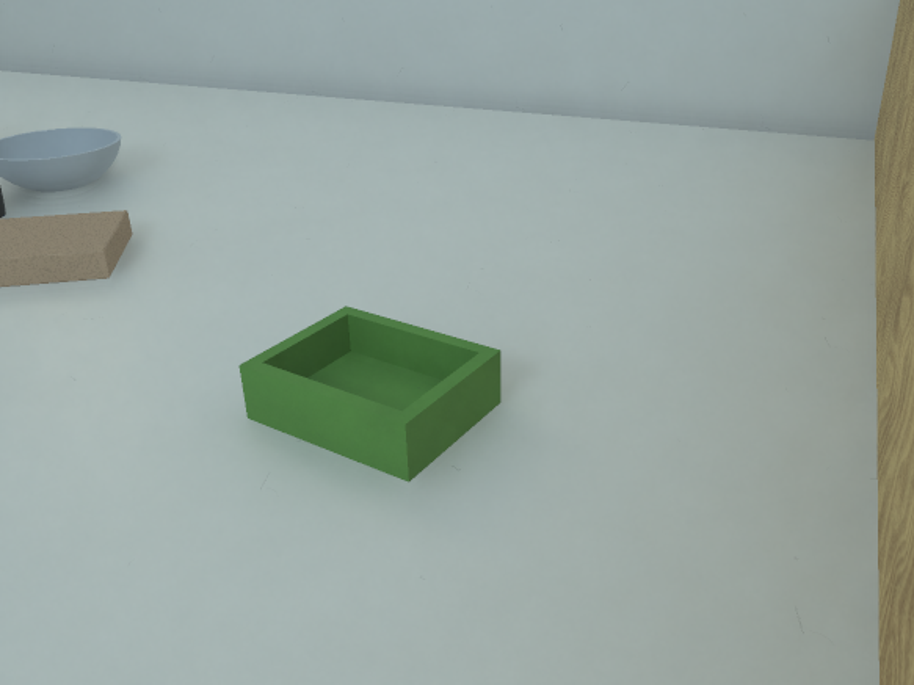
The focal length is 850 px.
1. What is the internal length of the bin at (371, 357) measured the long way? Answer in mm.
About 76 millimetres
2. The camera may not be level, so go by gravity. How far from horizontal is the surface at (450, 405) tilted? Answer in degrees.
About 90°
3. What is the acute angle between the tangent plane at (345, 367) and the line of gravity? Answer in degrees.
About 90°
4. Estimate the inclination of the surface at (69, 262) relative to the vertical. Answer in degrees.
About 1°
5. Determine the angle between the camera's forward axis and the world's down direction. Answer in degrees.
About 62°
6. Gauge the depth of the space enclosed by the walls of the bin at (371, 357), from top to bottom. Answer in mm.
About 20 millimetres
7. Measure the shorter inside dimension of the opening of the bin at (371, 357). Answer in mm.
About 56 millimetres
